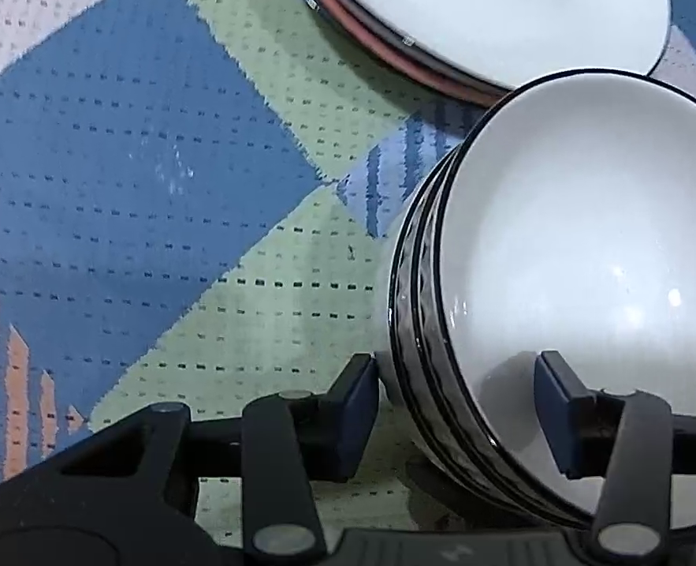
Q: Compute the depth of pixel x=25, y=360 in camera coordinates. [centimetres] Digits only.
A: 18.3
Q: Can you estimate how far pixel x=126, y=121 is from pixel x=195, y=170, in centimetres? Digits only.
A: 3.3
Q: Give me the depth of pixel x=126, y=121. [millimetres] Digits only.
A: 205
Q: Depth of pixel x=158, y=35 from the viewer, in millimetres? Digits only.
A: 212
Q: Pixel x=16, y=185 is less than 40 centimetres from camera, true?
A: yes
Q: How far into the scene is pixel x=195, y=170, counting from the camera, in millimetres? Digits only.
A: 211
